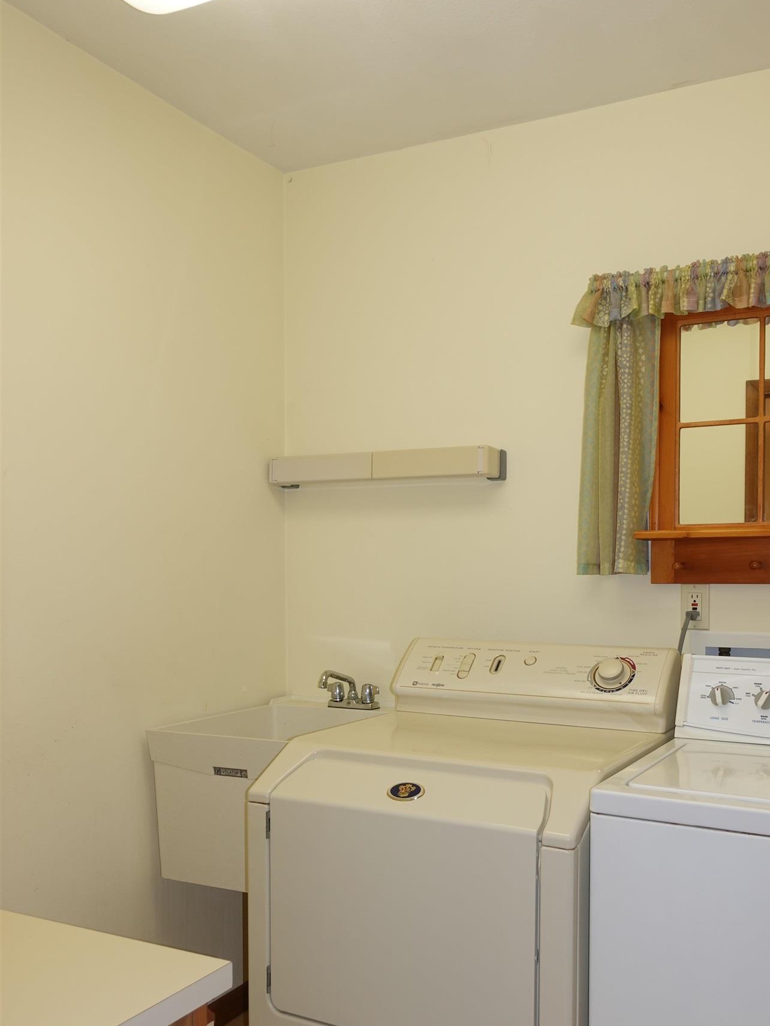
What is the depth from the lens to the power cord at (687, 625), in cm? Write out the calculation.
Opposite edges: (693, 607), (681, 654)
Real span parallel to the image plane ≈ 12.0 cm
Span in pixels = √((693 − 681)² + (654 − 607)²) = 49 px
Focal length ≈ 920 px
Depth = focal length × real span ÷ span in pixels = 920 × 12.0 ÷ 49 = 225.3 cm
